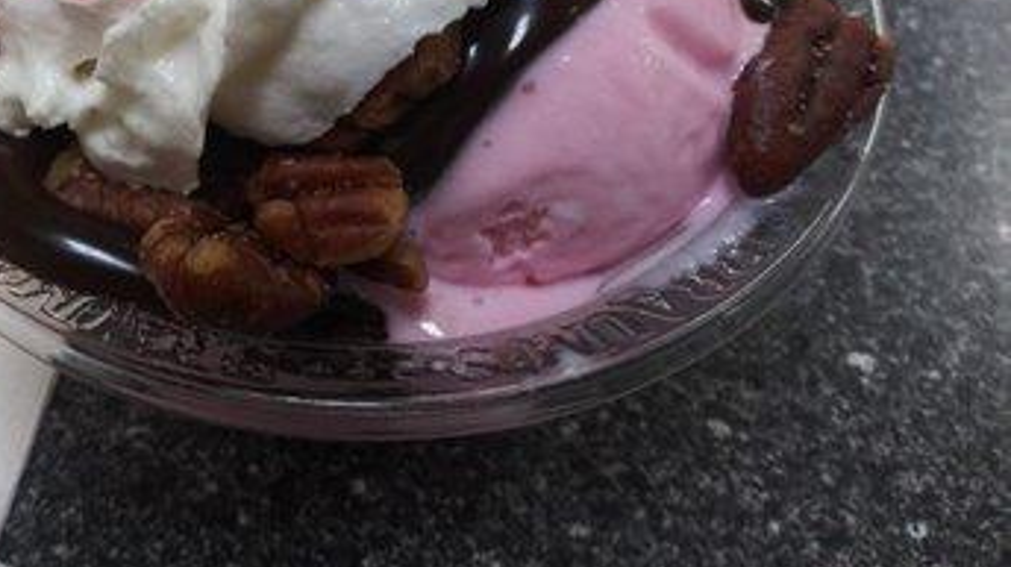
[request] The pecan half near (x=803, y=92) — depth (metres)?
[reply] 0.244 m from the camera.
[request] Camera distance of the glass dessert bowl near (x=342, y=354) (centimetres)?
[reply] Somewhere near 23.0 cm.
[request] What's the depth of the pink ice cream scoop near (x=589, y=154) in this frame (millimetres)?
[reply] Depth: 239 mm.
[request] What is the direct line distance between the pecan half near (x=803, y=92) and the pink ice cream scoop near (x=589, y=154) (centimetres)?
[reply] approx 2.9 cm
